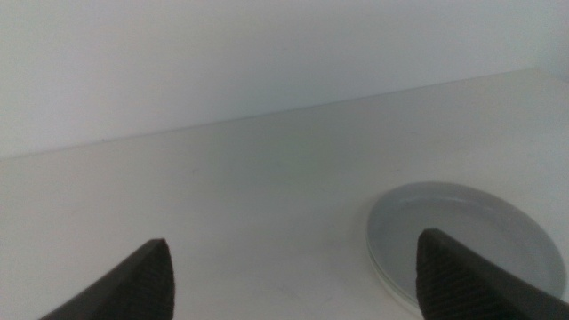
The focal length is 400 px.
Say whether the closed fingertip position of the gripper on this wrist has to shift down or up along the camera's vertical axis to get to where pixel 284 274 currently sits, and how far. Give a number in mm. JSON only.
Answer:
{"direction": "down", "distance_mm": 85}

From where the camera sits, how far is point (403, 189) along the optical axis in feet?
1.648

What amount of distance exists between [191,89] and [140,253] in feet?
1.770

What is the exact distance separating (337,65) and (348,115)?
8.5 cm

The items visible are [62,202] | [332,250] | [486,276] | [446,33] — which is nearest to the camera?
[486,276]

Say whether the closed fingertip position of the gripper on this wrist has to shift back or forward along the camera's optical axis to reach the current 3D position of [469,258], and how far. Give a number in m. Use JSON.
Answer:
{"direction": "back", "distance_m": 0.023}

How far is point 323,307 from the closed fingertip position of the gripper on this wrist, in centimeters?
27.8

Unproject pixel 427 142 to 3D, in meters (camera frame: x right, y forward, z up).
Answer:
(0.209, 0.610, 0.029)

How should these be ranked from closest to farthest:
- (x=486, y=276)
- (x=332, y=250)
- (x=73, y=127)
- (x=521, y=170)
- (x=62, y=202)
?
(x=486, y=276)
(x=332, y=250)
(x=62, y=202)
(x=521, y=170)
(x=73, y=127)

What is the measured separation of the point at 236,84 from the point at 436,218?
1.164 ft

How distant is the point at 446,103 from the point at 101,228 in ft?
1.913

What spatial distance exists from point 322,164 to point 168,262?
0.456 meters

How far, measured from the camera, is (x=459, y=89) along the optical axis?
765mm

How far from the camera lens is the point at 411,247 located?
0.426m

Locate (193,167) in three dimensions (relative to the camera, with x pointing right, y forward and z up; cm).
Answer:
(-13.3, 55.9, -0.8)

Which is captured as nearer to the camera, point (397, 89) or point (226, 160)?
point (226, 160)

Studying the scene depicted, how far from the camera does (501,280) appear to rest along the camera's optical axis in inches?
3.37

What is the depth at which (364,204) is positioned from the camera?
0.495 metres

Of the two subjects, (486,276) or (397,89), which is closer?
(486,276)

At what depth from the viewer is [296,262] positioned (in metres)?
0.419

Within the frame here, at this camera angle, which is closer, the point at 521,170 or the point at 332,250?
the point at 332,250

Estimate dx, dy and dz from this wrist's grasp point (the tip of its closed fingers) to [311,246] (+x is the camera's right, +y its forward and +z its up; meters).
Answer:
(0.021, 0.317, -0.063)

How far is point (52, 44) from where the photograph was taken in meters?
0.525

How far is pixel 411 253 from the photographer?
1.374ft

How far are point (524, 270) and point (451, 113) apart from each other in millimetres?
346

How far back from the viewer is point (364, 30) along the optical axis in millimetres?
638

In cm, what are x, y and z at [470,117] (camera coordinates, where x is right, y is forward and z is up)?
(30.2, 67.2, 7.4)
